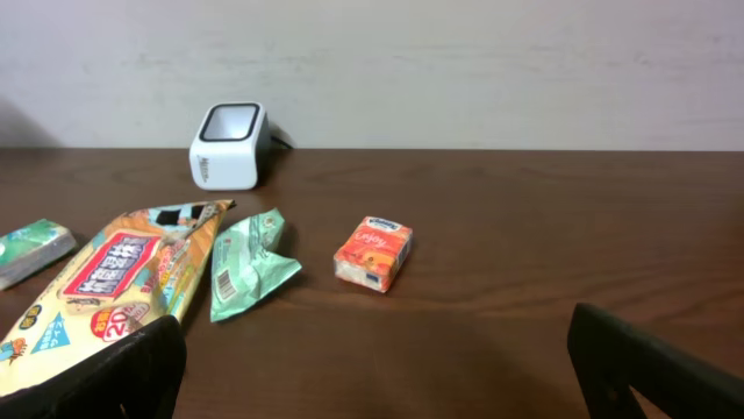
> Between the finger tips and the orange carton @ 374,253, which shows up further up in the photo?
The orange carton @ 374,253.
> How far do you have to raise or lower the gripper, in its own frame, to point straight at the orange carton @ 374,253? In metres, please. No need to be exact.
Down 0.10 metres.
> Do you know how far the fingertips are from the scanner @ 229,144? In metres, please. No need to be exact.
0.44 metres.
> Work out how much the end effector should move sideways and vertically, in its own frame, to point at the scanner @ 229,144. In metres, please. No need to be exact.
Left 0.18 metres and down 0.05 metres.
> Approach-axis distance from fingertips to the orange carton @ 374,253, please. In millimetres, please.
215 millimetres.
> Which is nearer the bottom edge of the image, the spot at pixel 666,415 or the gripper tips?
The spot at pixel 666,415.
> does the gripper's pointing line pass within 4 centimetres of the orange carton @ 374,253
No.
